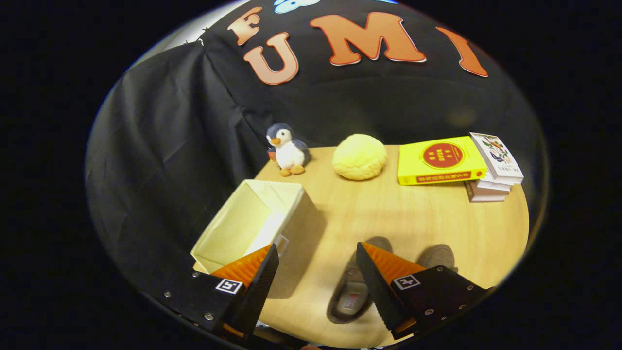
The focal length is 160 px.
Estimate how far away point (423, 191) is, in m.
0.370
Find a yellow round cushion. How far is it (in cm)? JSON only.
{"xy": [359, 156], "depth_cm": 42.0}
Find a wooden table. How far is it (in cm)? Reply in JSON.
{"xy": [388, 218], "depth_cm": 35.5}
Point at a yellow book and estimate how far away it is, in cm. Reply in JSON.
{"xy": [440, 160], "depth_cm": 34.1}
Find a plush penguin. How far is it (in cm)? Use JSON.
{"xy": [288, 149], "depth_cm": 56.8}
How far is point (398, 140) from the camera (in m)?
0.590
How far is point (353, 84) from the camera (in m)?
0.495
